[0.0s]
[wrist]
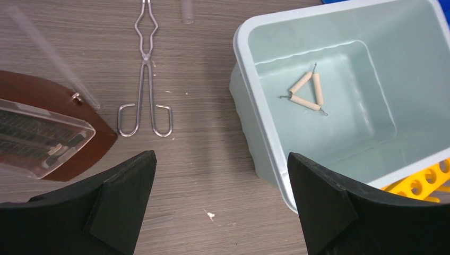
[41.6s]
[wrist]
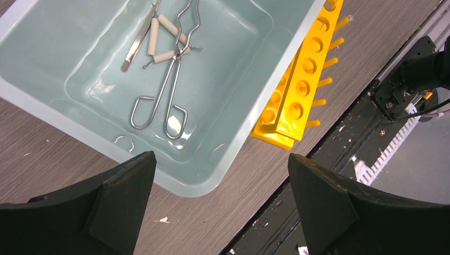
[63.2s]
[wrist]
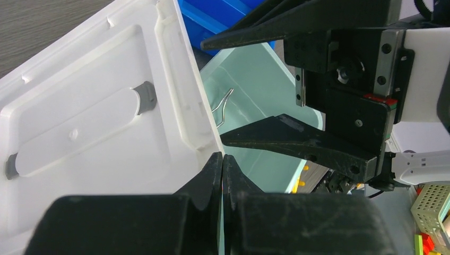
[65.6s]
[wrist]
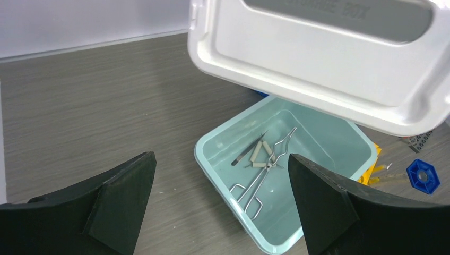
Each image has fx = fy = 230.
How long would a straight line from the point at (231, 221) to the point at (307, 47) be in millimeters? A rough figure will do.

Approx. 363 millimeters

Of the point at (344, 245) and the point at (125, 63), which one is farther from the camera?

The point at (125, 63)

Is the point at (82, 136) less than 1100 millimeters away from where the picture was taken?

Yes

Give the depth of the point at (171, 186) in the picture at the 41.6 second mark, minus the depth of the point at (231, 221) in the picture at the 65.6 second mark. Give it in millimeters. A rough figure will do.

-273 millimeters

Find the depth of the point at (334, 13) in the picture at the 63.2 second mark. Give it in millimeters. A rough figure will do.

Approx. 130 millimeters

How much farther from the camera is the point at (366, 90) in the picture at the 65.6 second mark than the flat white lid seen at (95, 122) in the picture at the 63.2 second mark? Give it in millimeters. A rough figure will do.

35 millimeters

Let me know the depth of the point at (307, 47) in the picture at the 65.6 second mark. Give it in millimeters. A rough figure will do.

Approx. 247 millimeters

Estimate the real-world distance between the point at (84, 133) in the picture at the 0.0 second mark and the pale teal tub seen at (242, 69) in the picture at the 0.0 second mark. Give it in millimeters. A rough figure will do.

Approx. 188 millimeters

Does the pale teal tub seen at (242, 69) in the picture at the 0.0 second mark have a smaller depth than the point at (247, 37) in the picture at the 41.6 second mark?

Yes

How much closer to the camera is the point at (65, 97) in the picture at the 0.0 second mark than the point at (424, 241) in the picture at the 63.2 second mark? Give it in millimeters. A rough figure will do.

531 millimeters

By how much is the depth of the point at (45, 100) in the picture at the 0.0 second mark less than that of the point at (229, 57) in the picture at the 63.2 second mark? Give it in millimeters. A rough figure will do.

185 millimeters

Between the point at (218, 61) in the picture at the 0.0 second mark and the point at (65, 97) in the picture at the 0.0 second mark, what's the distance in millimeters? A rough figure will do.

Approx. 220 millimeters

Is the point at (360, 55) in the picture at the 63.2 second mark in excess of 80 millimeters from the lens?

Yes

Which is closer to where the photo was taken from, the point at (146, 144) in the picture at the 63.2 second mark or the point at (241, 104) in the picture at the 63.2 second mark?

The point at (146, 144) in the picture at the 63.2 second mark

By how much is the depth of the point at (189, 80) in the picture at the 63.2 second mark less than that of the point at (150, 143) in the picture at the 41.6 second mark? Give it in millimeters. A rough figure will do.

140 millimeters

